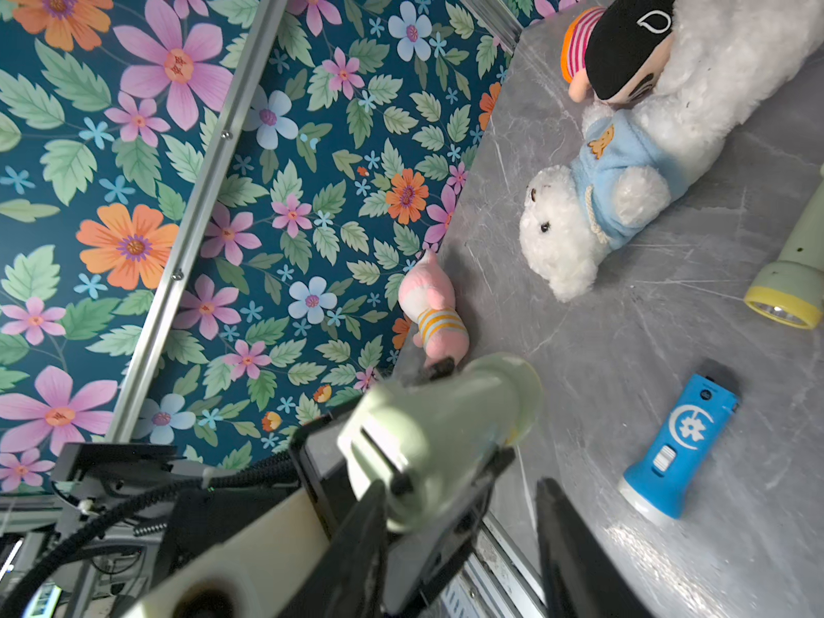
**Question:** How much left-right adjustment before the fingers are lined up with the green flashlight at (x=793, y=288)? A rough figure will do.
**Answer:** 237 mm to the right

**Question:** If the gripper moves 70 mm in the direction it points, is it still short of the green flashlight at (x=793, y=288), or not?
**Answer:** Yes

